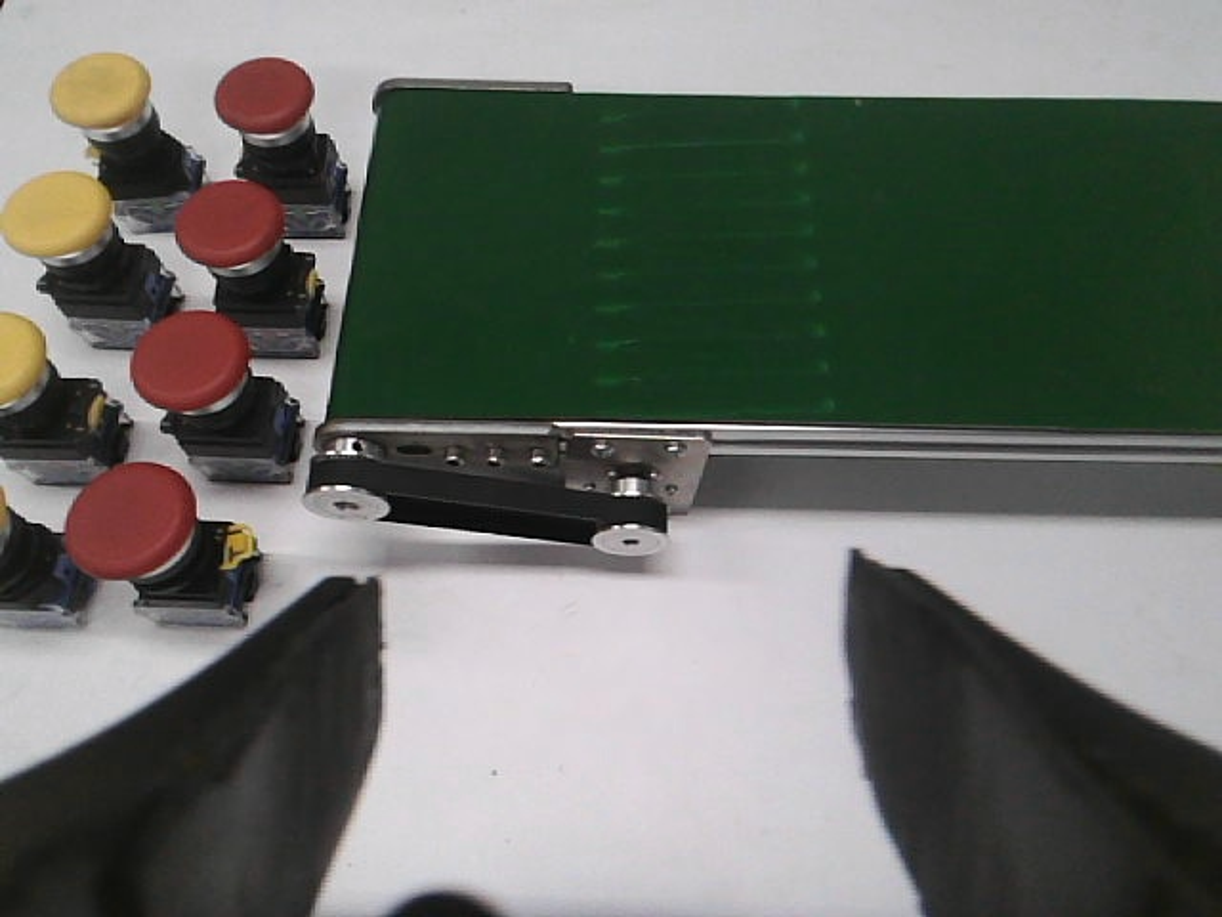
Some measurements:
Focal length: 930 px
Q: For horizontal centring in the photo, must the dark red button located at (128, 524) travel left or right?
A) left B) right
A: B
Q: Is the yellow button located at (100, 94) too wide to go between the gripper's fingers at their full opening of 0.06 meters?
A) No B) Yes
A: A
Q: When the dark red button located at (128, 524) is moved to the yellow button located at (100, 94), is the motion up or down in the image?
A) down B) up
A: B
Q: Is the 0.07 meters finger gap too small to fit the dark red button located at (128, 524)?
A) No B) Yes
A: A
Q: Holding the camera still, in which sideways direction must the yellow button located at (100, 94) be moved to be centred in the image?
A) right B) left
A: A
